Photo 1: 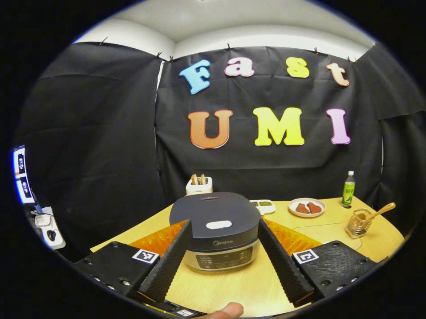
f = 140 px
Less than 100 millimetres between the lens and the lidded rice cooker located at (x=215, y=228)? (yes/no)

No

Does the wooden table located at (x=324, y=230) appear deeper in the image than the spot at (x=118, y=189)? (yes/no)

No

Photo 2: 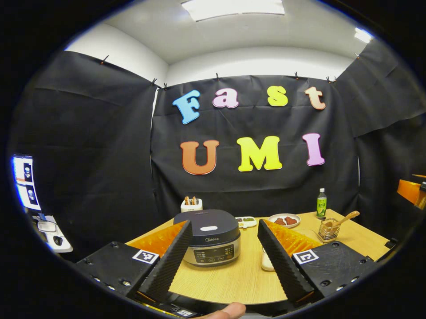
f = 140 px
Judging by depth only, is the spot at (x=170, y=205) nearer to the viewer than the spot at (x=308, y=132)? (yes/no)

No

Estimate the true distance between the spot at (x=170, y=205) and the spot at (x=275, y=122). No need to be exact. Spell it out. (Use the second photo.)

One thousand two hundred twenty-one millimetres

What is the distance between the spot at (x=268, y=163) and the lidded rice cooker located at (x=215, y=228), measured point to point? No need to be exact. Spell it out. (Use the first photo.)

Seven hundred seventy-eight millimetres

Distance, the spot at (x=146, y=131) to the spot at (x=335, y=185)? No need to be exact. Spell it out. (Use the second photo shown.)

One thousand six hundred eighty-two millimetres

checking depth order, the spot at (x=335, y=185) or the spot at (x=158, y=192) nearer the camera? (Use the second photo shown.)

The spot at (x=335, y=185)

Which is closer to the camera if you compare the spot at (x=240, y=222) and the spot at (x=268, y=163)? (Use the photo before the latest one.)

The spot at (x=240, y=222)

